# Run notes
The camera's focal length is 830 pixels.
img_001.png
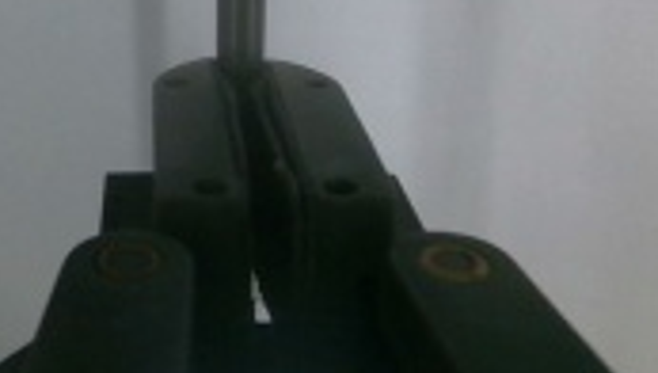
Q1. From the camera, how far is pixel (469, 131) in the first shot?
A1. Around 176 mm

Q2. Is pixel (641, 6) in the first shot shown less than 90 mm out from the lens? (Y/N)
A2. N

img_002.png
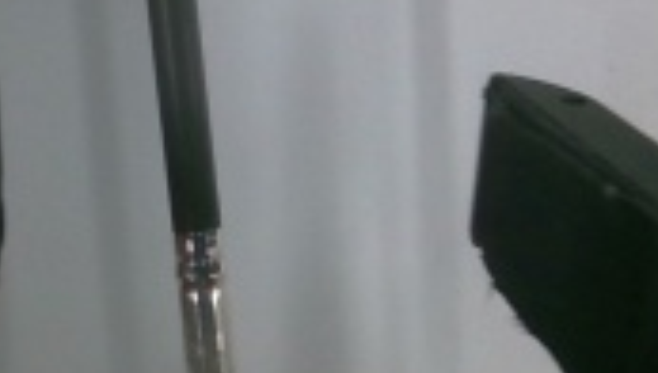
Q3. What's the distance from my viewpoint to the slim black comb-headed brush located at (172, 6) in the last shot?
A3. Around 99 mm

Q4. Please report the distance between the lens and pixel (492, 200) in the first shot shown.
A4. Around 179 mm

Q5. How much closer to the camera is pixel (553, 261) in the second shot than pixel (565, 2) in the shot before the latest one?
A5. 79 mm

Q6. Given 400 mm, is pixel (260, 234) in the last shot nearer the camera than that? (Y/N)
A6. Y

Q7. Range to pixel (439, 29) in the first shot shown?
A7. Around 171 mm

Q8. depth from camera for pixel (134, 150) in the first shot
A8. Around 171 mm

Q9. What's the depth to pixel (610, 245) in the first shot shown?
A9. Around 183 mm

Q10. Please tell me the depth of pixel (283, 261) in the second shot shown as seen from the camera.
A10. Around 173 mm

